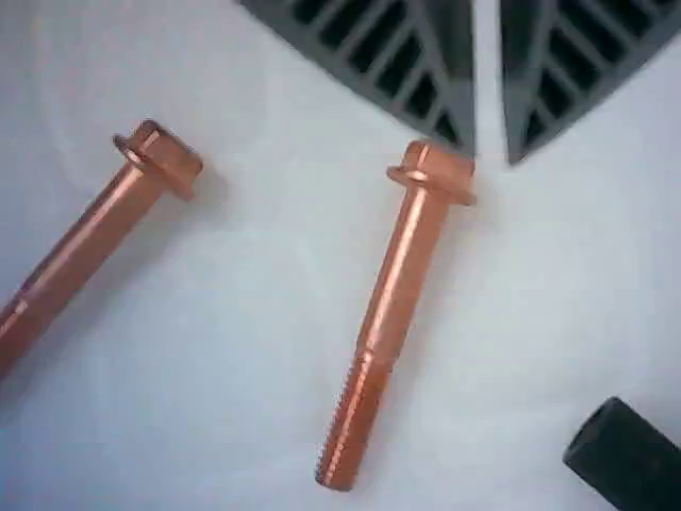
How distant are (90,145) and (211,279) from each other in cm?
8.4

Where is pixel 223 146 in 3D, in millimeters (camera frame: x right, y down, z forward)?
(-55, -51, 228)

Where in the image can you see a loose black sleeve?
(628, 458)

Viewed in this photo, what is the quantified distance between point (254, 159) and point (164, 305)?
84 millimetres

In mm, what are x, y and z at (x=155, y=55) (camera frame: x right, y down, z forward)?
(-85, -92, 223)

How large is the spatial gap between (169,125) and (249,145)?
0.125ft

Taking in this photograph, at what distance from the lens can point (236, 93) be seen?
225 mm

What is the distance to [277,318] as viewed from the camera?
0.779 feet

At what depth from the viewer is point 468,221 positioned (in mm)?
228

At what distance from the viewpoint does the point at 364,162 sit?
230 millimetres

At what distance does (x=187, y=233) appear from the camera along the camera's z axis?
0.765 feet

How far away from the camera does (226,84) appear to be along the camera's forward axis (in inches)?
8.83

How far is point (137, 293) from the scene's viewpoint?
237 millimetres

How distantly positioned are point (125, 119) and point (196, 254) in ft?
0.23

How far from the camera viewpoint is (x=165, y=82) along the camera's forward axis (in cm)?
22.4
